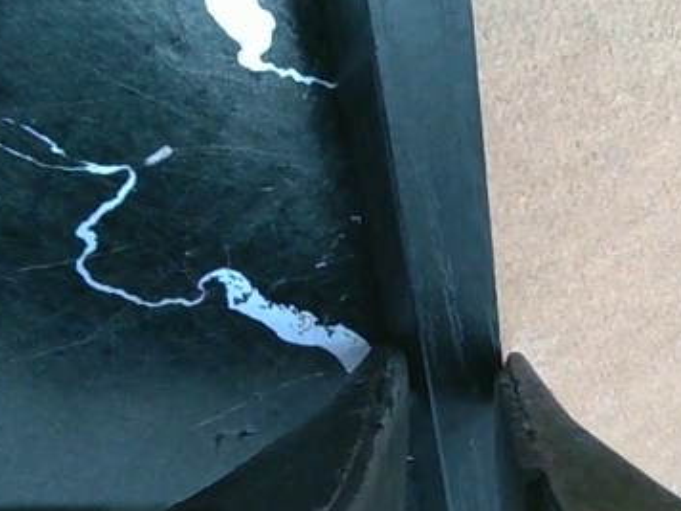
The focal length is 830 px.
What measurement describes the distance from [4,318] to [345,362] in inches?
2.20

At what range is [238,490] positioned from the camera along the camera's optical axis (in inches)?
3.33

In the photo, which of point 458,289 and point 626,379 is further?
point 626,379

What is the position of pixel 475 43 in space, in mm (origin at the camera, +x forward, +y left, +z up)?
(120, -20, 31)

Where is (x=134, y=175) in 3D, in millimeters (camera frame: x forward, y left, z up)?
(114, 26, 11)

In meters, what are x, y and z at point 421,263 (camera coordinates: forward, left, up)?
(0.134, -0.014, -0.001)

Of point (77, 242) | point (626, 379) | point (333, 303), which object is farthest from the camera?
point (626, 379)

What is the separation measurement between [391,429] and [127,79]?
0.057 metres

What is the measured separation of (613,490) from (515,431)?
0.022 m

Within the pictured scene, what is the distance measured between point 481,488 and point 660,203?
7.0cm

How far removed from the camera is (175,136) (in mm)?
113

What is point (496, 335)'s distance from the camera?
15.0 centimetres

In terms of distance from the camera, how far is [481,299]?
0.144 m

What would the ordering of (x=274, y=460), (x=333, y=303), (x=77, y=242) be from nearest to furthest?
(x=274, y=460) < (x=77, y=242) < (x=333, y=303)

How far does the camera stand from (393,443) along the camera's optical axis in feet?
0.391

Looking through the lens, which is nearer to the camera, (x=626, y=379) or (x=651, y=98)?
(x=651, y=98)

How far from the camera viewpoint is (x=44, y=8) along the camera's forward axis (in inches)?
3.90

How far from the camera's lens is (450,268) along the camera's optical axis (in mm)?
137

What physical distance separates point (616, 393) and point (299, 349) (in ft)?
0.297

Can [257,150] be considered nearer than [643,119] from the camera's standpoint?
Yes

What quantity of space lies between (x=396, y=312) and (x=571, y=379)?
59 mm

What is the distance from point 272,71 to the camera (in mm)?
114

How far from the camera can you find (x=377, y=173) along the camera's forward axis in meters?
0.125
